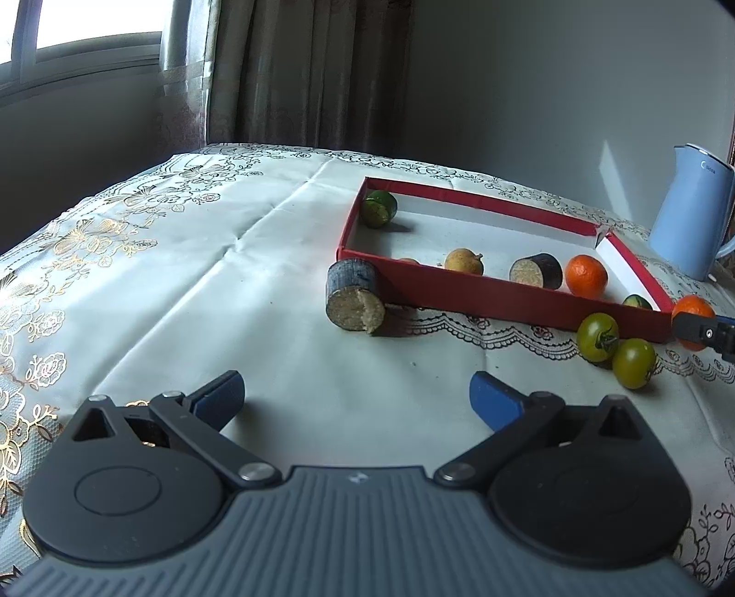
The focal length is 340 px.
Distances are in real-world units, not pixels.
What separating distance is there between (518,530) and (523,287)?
0.194m

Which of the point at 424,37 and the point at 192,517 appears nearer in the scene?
the point at 192,517

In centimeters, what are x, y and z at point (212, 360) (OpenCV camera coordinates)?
(-7.9, 3.8, 17.2)

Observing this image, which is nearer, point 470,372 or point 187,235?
point 470,372

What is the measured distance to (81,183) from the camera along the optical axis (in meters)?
0.573

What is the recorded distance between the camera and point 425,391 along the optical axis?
0.173 metres

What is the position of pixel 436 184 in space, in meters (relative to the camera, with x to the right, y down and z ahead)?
(0.121, -0.164, 0.500)

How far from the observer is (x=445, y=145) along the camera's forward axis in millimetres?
1202

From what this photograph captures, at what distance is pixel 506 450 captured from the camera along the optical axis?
66 millimetres

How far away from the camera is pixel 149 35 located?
54.0cm

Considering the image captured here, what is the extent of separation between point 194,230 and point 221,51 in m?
0.546

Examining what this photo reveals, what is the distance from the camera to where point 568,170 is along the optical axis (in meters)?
0.962

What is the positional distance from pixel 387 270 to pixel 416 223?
0.512 feet

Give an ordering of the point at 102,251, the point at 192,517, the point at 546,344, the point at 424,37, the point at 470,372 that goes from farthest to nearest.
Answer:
1. the point at 424,37
2. the point at 102,251
3. the point at 546,344
4. the point at 470,372
5. the point at 192,517

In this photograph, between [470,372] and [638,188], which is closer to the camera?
[470,372]

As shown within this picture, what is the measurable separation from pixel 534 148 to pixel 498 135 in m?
0.140

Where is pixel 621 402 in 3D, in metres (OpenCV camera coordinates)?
(0.078, 0.033, 0.075)

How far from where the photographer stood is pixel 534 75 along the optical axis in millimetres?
894

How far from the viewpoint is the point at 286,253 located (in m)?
0.276

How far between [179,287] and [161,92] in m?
0.695

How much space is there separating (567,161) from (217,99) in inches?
42.41

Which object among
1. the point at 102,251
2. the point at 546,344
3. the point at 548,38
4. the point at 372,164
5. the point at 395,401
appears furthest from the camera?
the point at 548,38

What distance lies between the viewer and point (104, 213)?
315mm
